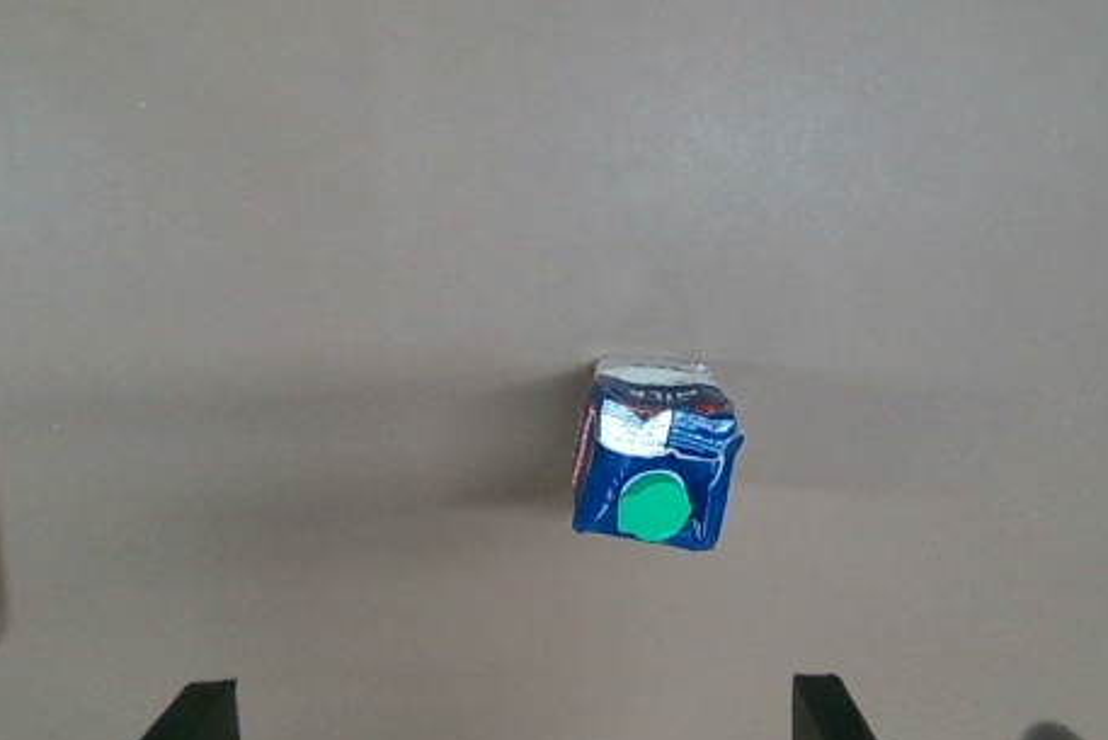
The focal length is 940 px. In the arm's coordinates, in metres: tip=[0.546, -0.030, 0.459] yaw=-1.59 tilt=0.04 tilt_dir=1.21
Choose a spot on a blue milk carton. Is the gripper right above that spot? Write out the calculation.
Blue milk carton: at (660, 437)
Going straight down, the gripper lands at: (579, 368)
Gap right in the image ≈ 0.041 m
Gap up in the image ≈ -0.008 m
Image right, in the arm's axes = (cos(yaw), sin(yaw)) = (cos(-1.59), sin(-1.59)) = (-0.019, -1.000)
Image up, in the arm's axes = (-sin(yaw), cos(yaw)) = (1.000, -0.019)
Move = gap right · image right + gap up · image up = 0.041 · (-0.019, -1.000) + (-0.008) · (1.000, -0.019) = (-0.009, -0.041) m
New position = tip + move = (0.546, -0.030) + (-0.009, -0.041) = (0.537, -0.071) m
Distance to move = √((-0.009)² + (-0.041)²) = 0.042 m
Lined up (within 0.02 m)? 0.042 ≥ 0.02, so no
